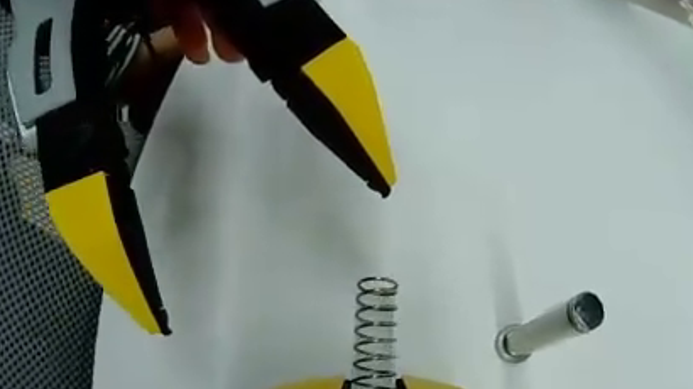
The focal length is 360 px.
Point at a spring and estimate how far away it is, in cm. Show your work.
Pixel: (374, 315)
Endpoints: (354, 346), (395, 347)
Apparent size = sqrt((395 - 354)^2 + (347 - 346)^2) = 41 px
Physical size ≈ 1.6 cm
Distance = focal length * physical size / apparent size = 360 * 1.6 / 41 = 14.0 cm
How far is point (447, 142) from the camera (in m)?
0.19
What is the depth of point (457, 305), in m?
0.14
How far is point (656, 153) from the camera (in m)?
0.19
